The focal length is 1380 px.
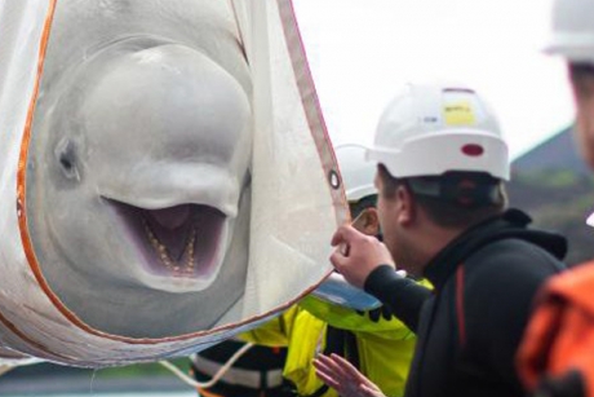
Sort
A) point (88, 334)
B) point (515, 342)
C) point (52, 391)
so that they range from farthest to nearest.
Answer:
point (52, 391)
point (88, 334)
point (515, 342)

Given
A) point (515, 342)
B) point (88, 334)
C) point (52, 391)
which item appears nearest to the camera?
point (515, 342)

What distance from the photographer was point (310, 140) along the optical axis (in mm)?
4118

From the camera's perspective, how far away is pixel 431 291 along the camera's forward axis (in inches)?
118

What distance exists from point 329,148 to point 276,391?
2.12 metres

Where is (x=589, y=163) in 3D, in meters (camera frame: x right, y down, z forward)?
(0.39, -0.05, 1.85)

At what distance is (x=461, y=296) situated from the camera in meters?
2.52

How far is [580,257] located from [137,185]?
1016cm

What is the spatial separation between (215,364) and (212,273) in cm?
223

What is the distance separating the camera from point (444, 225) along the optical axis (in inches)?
107

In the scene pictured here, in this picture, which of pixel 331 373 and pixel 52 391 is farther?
pixel 52 391

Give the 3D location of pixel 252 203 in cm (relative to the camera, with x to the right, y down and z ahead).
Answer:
(-14, 2, 423)

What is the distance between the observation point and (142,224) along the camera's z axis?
13.2 feet

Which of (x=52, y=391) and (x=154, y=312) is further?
(x=52, y=391)

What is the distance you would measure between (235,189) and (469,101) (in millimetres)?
1204

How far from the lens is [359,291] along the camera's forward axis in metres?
4.26

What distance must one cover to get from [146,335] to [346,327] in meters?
0.73

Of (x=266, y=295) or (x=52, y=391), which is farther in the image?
(x=52, y=391)

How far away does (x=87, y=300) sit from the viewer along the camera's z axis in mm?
4104

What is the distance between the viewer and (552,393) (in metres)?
1.56

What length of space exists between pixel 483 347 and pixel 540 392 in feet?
2.82

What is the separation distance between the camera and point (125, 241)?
3.97 meters

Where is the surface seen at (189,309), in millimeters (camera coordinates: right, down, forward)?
(-327, 336, 4179)
